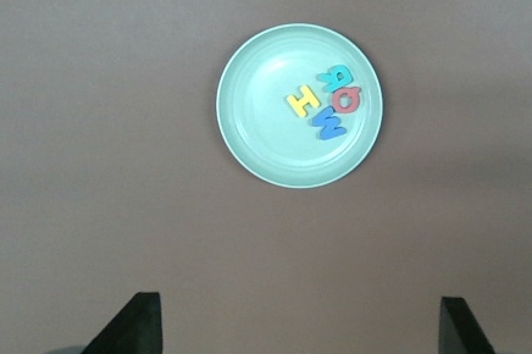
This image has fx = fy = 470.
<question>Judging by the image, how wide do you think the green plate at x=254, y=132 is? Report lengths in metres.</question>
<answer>0.201 metres.</answer>
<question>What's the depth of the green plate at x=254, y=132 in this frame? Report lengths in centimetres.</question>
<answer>59.4 centimetres.</answer>
